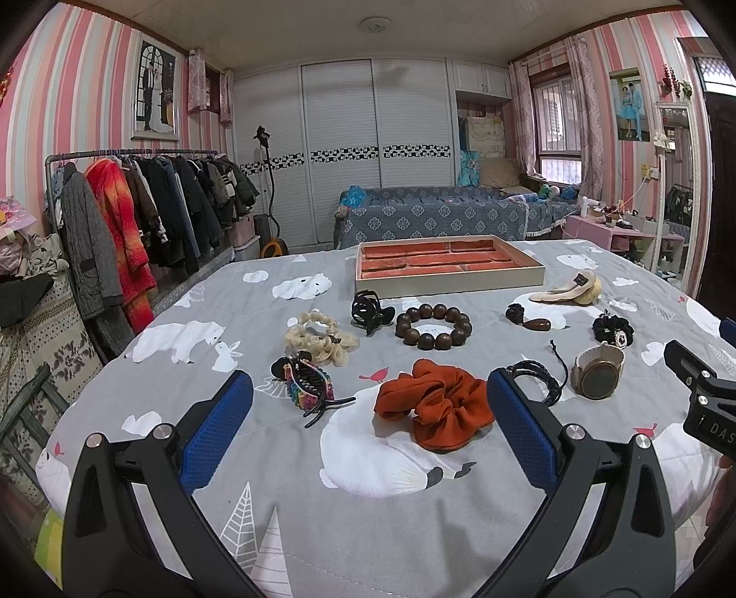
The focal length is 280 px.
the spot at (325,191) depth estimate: 11.7 feet
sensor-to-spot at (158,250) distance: 4.8 feet
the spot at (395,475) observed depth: 0.6 feet
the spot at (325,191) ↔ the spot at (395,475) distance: 12.3 feet
